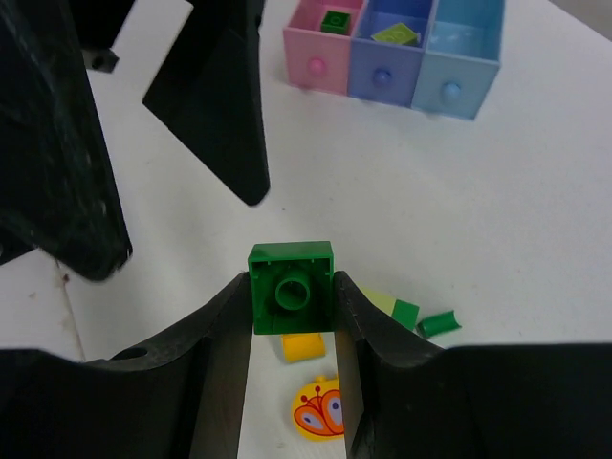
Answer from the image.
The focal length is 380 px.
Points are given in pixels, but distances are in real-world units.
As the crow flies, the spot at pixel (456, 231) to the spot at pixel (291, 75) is 26.2 centimeters.
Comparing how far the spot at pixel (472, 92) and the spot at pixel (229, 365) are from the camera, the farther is the spot at pixel (472, 92).
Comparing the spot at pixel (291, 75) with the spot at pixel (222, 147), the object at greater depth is the spot at pixel (291, 75).
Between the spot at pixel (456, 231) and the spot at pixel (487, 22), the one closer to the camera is the spot at pixel (456, 231).
